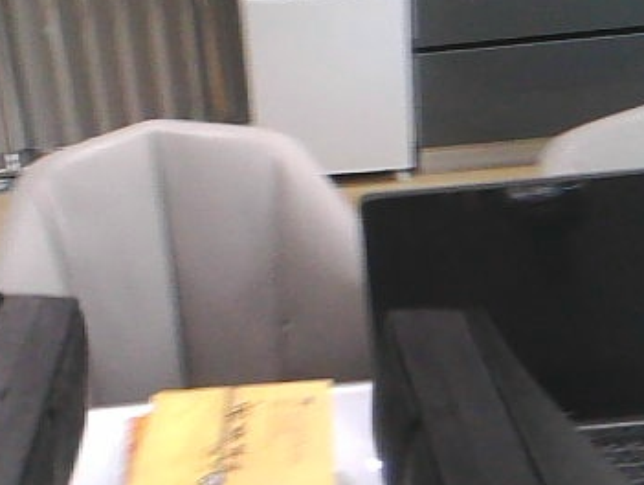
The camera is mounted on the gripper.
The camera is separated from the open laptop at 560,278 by 76 cm.
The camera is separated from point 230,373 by 114 cm.
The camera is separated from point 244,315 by 112 cm.
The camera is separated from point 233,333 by 113 cm.
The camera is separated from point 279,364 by 113 cm.
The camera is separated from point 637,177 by 75 cm.
